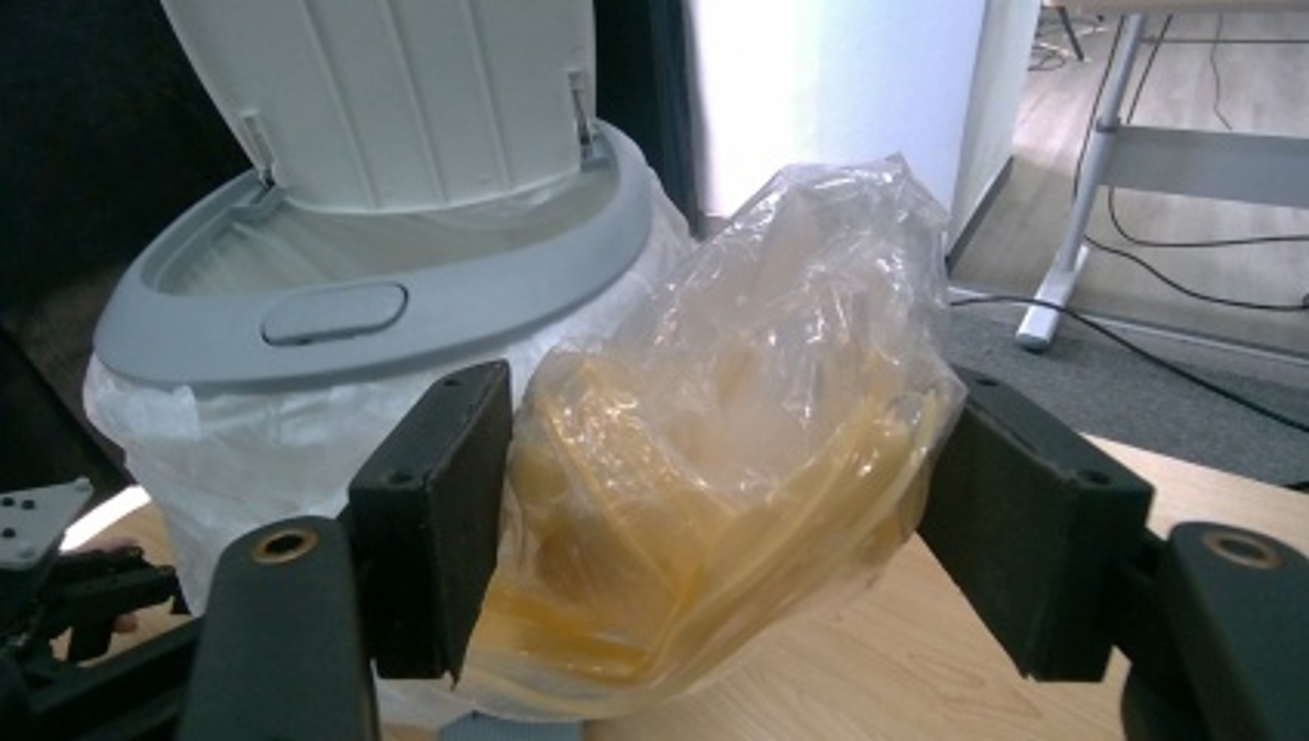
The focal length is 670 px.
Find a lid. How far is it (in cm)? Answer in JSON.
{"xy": [402, 106], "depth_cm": 29.4}
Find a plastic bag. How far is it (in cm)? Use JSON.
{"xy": [730, 433], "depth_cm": 8.5}
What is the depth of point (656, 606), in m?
0.082
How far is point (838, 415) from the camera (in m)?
0.083
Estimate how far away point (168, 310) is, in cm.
20.2
